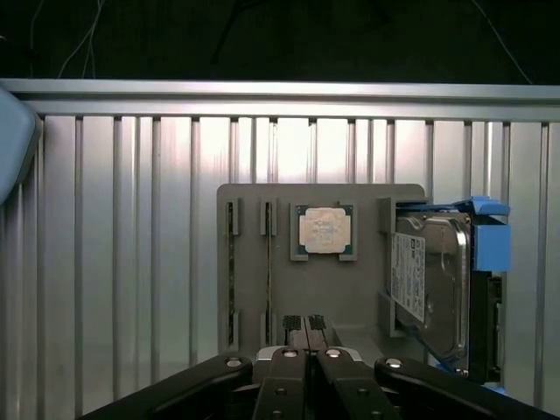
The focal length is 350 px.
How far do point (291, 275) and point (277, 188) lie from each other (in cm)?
8.7

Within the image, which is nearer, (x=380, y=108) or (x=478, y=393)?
(x=478, y=393)

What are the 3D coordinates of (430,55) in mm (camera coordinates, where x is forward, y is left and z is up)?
(1186, -528, 552)

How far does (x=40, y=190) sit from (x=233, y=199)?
20.7cm

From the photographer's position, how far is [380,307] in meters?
0.34

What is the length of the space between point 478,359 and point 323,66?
1.14 metres

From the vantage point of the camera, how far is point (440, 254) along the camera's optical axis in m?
0.22

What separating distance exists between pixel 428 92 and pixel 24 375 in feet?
1.67

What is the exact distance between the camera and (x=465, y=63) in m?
1.19

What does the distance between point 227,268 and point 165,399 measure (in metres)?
0.26

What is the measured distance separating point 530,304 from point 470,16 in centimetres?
122.9

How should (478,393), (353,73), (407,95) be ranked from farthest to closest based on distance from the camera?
(353,73)
(407,95)
(478,393)

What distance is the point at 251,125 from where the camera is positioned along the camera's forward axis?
352 millimetres

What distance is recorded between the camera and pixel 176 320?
0.35 metres

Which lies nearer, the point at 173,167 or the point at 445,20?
the point at 173,167

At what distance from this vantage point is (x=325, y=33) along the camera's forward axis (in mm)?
1173

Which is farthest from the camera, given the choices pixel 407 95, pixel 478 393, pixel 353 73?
pixel 353 73

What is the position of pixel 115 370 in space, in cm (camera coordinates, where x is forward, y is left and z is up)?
(35.3, 17.0, -16.2)

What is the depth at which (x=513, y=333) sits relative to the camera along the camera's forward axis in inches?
13.90

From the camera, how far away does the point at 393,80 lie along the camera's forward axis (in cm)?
117.8

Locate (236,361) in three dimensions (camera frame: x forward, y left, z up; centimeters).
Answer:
(10.1, 1.2, -4.3)

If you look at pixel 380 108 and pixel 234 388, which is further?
pixel 380 108

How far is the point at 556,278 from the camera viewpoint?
352mm
